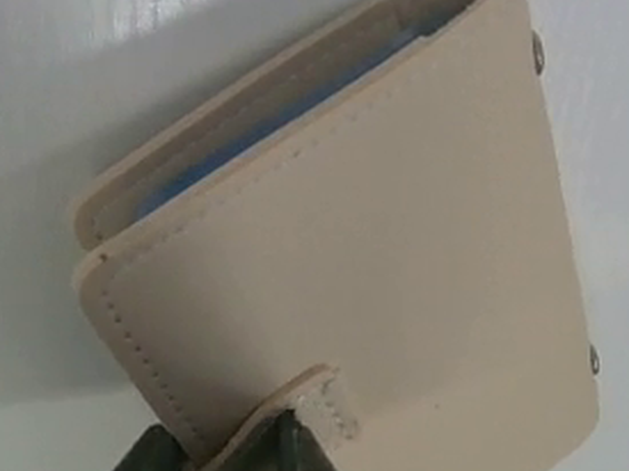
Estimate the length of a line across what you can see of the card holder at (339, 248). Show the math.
True size ≈ 7.6 cm
Edge pixels: (161, 420), (556, 173)
Size in pixels = sqrt((556 - 161)^2 + (420 - 173)^2) = 466 px
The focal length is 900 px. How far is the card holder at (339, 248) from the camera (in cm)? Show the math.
Distance = focal length * true size / size in pixels = 900 * 7.6 / 466 = 14.7 cm
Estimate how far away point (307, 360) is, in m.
0.144
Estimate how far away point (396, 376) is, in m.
0.153
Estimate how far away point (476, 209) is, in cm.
14.2
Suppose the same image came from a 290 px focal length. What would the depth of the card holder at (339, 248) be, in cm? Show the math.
Distance = focal length * true size / size in pixels = 290 * 7.6 / 466 = 4.7 cm
